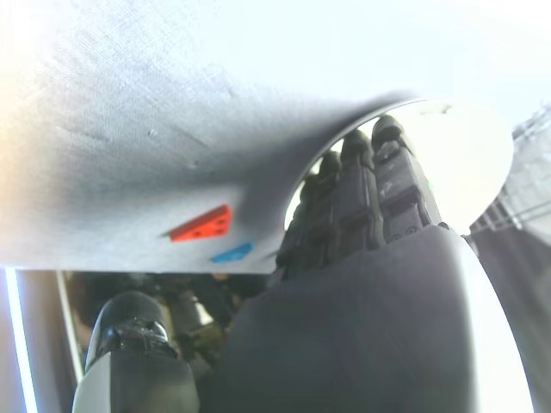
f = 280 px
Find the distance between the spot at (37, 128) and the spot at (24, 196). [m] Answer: 0.046 m or so.
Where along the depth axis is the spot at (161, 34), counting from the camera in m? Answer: About 0.084 m from the camera.
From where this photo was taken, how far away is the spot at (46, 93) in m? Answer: Somewhere near 0.085 m.
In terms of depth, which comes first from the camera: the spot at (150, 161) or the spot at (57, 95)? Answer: I'd say the spot at (57, 95).
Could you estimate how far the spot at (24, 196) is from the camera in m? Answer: That's 0.122 m.
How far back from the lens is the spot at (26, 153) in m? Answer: Somewhere near 0.102 m.
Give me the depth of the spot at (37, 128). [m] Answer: Around 0.095 m.
